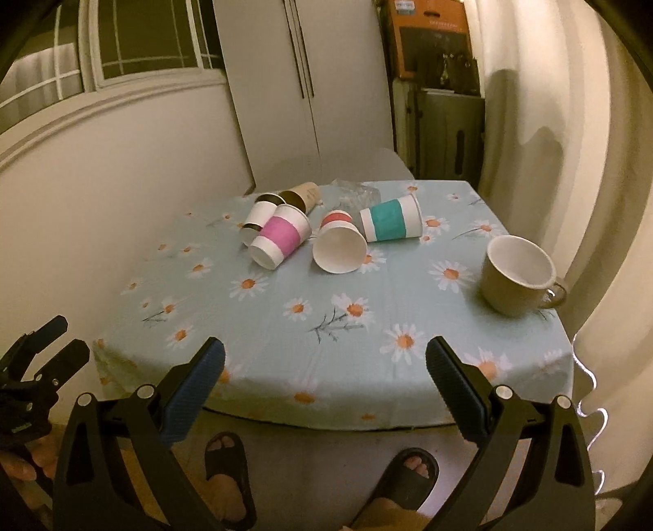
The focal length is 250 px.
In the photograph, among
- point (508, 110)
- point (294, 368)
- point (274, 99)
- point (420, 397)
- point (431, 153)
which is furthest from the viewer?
point (274, 99)

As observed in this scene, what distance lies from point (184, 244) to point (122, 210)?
1.500 feet

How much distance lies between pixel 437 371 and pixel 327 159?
94.3cm

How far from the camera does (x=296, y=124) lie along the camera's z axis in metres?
1.44

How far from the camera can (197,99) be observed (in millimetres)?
1019

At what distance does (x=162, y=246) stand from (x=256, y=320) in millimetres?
401

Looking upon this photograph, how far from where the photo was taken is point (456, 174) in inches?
40.74

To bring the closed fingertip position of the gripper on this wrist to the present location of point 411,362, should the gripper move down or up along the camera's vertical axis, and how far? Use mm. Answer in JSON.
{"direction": "down", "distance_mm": 60}

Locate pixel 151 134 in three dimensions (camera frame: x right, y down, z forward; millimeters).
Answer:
(-728, -580, 760)

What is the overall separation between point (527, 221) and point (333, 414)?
1.01 metres

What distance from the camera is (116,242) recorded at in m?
0.66

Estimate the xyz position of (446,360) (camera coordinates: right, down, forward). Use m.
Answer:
(0.050, 0.036, 0.089)

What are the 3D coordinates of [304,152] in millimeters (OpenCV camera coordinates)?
(-125, -804, 1571)

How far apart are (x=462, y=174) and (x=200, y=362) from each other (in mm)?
1293

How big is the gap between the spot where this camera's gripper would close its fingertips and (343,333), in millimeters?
165

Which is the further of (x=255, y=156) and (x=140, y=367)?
(x=255, y=156)

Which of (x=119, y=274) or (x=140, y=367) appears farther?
(x=119, y=274)

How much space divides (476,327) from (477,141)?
107.7 cm

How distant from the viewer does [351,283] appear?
0.35 metres

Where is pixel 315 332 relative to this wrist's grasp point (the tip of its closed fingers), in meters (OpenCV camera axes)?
(-0.011, 0.037, 0.167)

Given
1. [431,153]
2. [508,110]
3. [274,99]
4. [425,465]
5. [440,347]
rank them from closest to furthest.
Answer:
1. [440,347]
2. [425,465]
3. [508,110]
4. [431,153]
5. [274,99]

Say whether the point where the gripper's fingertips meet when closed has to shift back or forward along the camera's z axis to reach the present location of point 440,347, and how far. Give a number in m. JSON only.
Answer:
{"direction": "back", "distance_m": 0.033}

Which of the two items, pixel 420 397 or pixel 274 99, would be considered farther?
pixel 274 99

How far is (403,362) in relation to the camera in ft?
0.81

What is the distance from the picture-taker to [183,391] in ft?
0.23

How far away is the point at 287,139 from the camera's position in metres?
1.51

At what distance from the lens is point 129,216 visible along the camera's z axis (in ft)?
2.35
